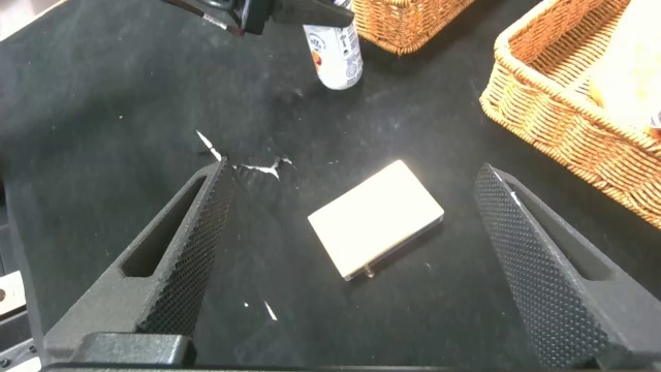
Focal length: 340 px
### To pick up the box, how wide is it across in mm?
64 mm

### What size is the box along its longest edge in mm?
96 mm

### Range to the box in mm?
277 mm

